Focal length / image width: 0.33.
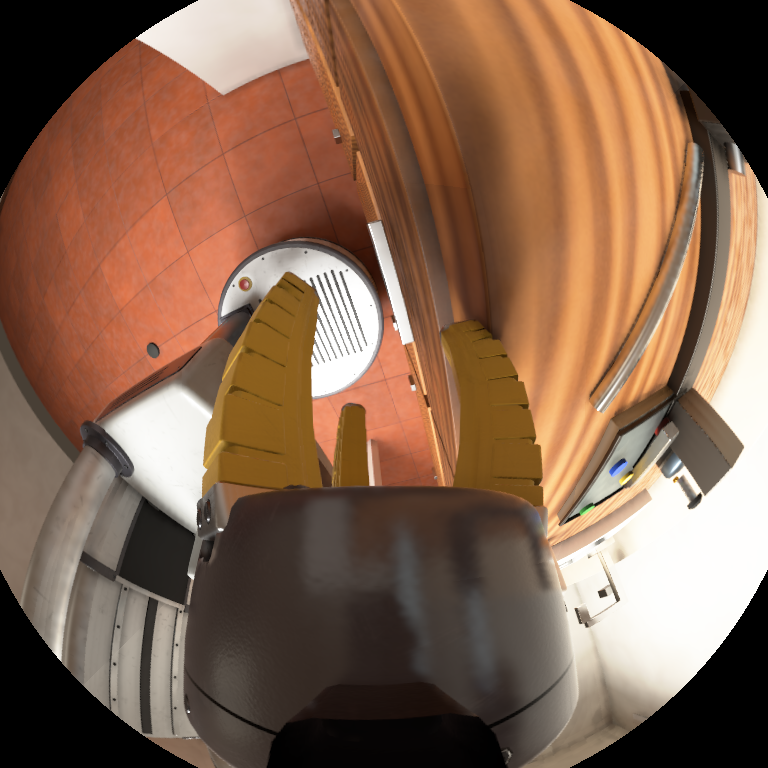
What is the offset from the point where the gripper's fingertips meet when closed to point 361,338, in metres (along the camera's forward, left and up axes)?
(0.679, 0.065, 0.131)

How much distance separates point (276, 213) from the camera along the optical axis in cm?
73.9

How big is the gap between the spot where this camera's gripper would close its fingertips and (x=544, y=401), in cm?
11.2

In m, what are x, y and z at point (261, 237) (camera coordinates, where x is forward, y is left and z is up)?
(0.782, 0.461, 0.552)

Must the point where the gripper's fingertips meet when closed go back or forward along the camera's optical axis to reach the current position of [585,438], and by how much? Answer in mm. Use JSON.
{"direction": "forward", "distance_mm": 43}

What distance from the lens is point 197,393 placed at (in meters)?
0.147

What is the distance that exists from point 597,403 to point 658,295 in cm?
8.9

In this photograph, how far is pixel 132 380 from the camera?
1033mm

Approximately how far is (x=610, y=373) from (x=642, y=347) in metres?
0.031

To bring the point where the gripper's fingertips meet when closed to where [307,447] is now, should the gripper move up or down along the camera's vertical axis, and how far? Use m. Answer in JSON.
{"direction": "down", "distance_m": 0.030}

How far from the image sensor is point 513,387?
0.269ft

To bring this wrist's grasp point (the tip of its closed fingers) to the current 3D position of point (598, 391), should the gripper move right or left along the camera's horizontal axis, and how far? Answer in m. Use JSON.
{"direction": "right", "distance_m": 0.157}

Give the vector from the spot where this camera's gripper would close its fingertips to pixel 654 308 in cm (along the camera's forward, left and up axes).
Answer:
(-4.1, -18.1, 3.3)

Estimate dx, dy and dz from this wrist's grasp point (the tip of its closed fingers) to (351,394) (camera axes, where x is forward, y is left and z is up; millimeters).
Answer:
(1116, 152, -67)

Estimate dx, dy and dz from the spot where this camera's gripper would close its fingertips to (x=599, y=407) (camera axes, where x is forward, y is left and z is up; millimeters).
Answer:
(0, -157, -32)

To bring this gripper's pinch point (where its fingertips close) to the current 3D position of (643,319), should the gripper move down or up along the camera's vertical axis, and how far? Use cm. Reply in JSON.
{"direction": "up", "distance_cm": 2.7}

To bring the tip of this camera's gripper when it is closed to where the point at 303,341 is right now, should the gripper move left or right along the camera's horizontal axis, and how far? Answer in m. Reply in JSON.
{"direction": "left", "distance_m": 0.020}

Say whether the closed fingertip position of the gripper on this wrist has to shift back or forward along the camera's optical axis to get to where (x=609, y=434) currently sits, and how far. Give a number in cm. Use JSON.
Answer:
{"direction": "forward", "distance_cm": 3.6}

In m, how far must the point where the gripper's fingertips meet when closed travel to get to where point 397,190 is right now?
0.120
